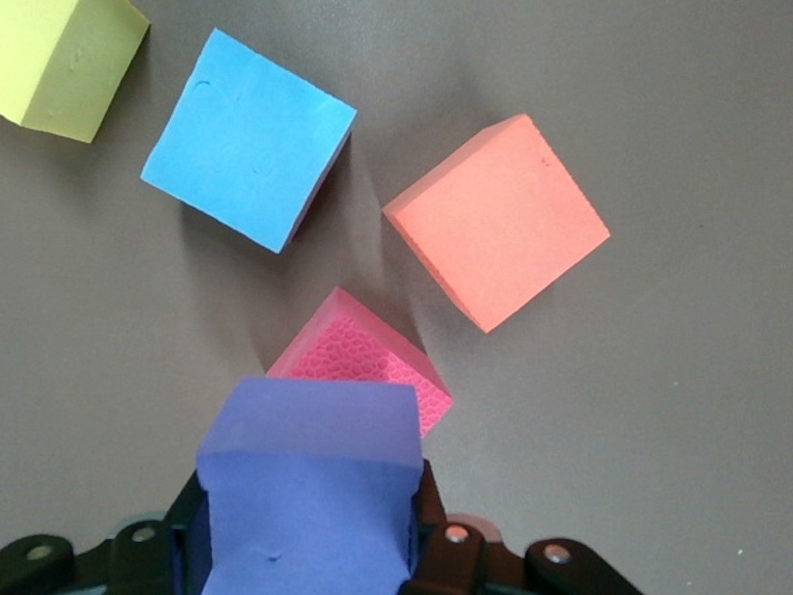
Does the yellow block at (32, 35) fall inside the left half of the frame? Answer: Yes.
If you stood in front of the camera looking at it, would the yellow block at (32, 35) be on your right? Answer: Yes.
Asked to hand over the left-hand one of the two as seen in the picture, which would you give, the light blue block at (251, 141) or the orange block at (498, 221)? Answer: The light blue block.
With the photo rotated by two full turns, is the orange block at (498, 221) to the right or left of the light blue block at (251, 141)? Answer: Right.
